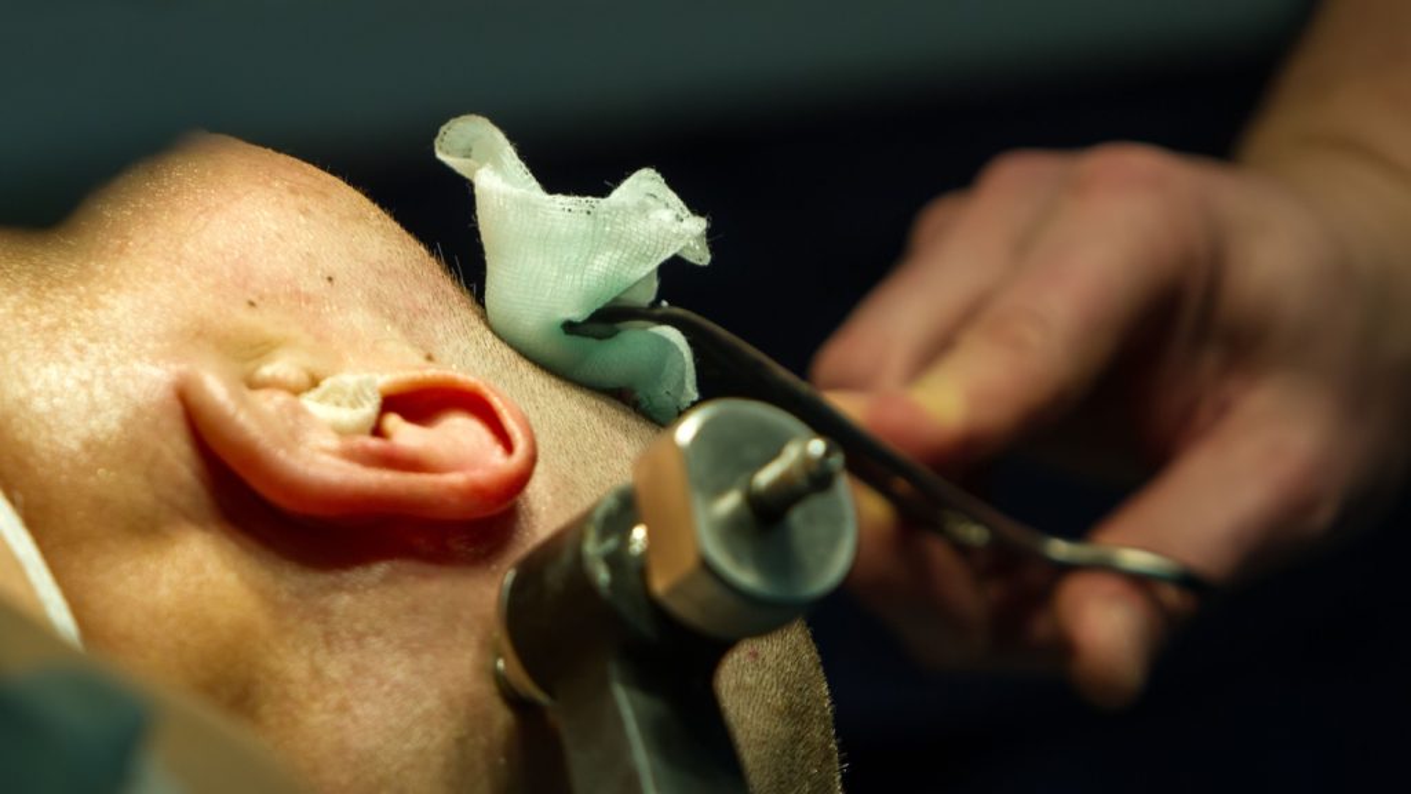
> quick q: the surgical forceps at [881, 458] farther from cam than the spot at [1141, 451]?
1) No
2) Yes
1) No
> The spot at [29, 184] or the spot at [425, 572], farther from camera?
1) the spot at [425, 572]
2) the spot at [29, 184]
1) the spot at [425, 572]
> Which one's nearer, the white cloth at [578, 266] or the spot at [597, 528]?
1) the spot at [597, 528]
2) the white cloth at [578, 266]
1) the spot at [597, 528]
